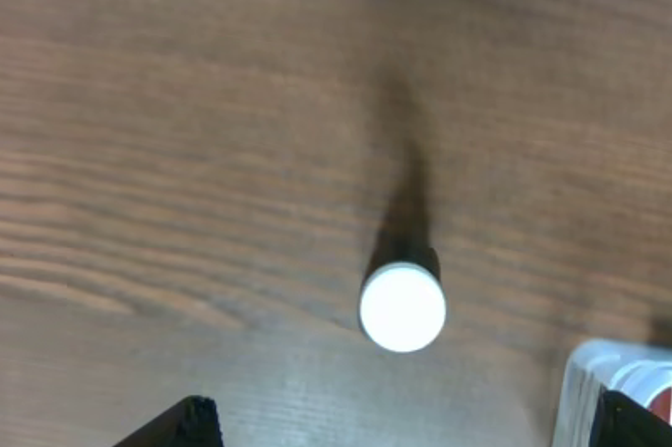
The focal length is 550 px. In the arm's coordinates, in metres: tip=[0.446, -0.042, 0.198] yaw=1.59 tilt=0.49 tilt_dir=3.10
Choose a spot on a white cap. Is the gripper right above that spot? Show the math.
White cap: pixel (401, 300)
Going straight down, the gripper lands at: (380, 336)
Error right in the picture ≈ 0.007 m
Error up in the picture ≈ 0.013 m
Picture right, in the arm's axes = (cos(yaw), sin(yaw)) = (cos(1.59), sin(1.59)) = (-0.019, 1.000)
Picture up, in the arm's axes = (-sin(yaw), cos(yaw)) = (-1.000, -0.019)
Move = error right · picture right + error up · picture up = 0.007 · (-0.019, 1.000) + 0.013 · (-1.000, -0.019) = (-0.013, 0.007) m
Target = tip + move = (0.446, -0.042) + (-0.013, 0.007) = (0.433, -0.035) m
Distance to move = √((-0.013)² + 0.007²) = 0.015 m
Lined up (within 0.02 m)? 0.015 < 0.02, so yes
